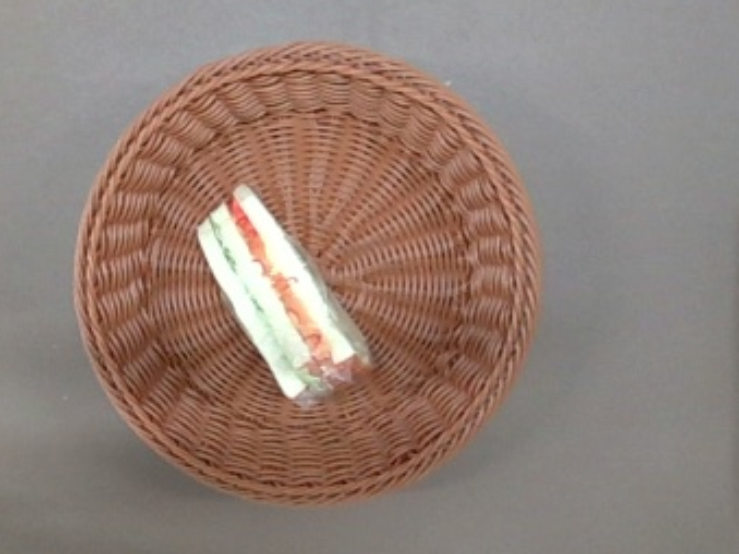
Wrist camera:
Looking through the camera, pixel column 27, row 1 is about 549mm away.
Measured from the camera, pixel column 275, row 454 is 572mm away.
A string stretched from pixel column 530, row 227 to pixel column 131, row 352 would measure 267mm.
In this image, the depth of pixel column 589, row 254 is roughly 599mm.
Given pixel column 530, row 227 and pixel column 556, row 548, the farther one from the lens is pixel column 556, row 548.
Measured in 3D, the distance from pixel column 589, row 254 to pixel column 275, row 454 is 254mm.
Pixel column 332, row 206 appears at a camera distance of 558mm.
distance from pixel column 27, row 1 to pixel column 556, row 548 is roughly 532mm
